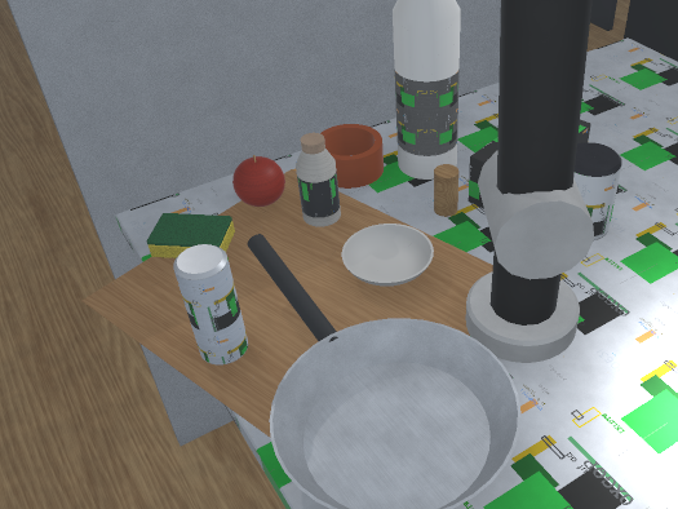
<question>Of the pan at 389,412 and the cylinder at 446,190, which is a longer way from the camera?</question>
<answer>The cylinder.</answer>
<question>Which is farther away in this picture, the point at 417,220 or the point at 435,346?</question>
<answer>The point at 417,220.</answer>
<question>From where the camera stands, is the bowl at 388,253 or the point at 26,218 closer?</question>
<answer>The bowl at 388,253.</answer>
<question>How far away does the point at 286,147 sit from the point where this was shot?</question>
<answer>Approx. 145.0 cm.</answer>
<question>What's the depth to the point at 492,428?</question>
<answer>Approx. 72.0 cm.</answer>
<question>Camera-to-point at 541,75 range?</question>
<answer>Approx. 59.6 cm.</answer>
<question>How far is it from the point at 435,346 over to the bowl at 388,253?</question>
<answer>Approx. 18.9 cm.</answer>
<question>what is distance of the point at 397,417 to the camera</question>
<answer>Approx. 74.7 cm.</answer>
